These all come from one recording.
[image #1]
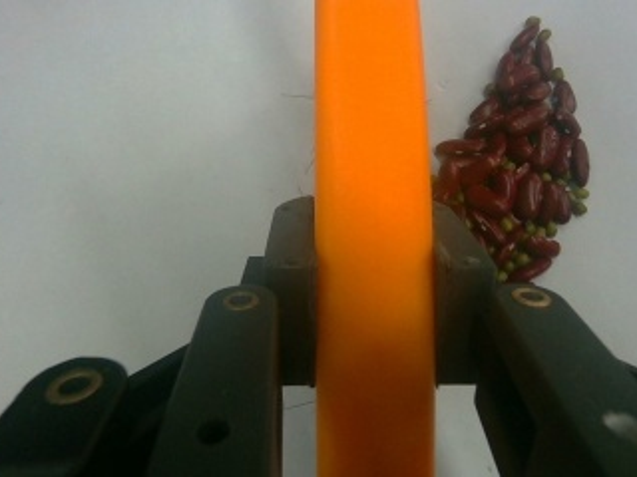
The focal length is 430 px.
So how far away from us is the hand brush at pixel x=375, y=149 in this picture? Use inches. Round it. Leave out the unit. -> 3
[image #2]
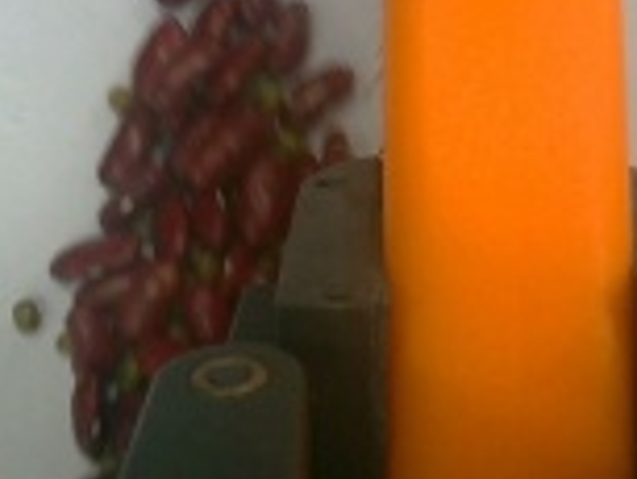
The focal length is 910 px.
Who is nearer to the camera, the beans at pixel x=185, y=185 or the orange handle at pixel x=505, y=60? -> orange handle
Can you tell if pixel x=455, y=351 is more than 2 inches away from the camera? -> Yes
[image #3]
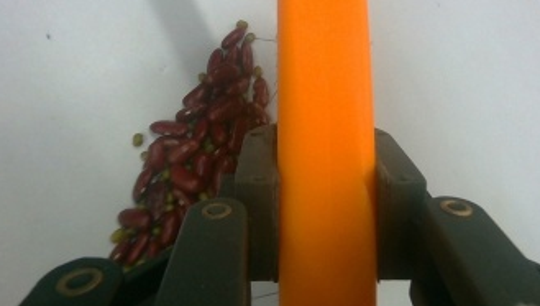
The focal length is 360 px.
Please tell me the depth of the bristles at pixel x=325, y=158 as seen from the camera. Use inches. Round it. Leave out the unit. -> 3
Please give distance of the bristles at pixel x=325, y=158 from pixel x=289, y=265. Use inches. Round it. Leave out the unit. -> 1
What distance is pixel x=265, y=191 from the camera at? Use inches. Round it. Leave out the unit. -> 3
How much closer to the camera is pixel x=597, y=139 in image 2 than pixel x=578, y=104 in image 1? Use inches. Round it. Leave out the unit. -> 4
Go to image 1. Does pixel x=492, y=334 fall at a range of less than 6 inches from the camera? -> Yes
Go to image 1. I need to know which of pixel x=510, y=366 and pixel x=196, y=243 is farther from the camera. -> pixel x=196, y=243
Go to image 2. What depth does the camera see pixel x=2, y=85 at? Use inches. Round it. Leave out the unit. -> 6
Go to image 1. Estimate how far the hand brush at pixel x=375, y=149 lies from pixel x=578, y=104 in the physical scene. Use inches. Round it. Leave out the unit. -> 5
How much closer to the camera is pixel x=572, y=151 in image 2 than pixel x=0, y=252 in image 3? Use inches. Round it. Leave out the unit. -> 3
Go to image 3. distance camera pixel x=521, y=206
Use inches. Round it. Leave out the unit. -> 8
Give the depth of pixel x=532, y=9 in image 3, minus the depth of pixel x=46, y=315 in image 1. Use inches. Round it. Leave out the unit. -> 3
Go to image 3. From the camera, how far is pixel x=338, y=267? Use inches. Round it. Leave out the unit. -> 3
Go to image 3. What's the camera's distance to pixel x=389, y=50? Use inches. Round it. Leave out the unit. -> 8
